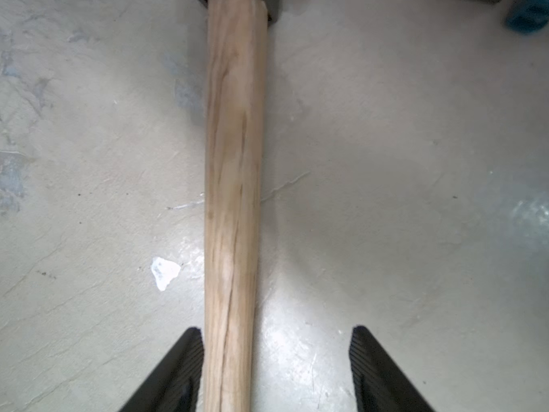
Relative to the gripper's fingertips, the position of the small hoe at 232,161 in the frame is higher.
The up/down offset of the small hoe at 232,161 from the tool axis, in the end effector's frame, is 4.4 cm up.
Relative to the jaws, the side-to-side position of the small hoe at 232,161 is 2.1 cm to the left.
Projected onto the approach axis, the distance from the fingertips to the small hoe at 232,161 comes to 5.5 cm.
